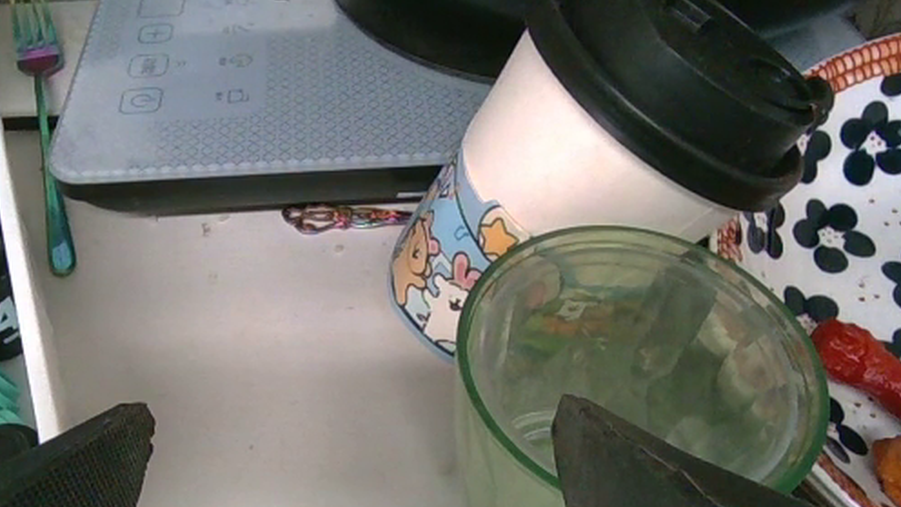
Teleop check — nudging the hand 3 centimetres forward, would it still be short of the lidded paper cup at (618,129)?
Yep
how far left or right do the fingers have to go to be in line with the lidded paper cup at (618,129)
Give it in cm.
6.9 right
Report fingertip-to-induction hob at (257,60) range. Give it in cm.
21.7
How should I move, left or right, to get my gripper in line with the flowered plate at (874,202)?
right
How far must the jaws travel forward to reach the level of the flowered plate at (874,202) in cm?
11.7
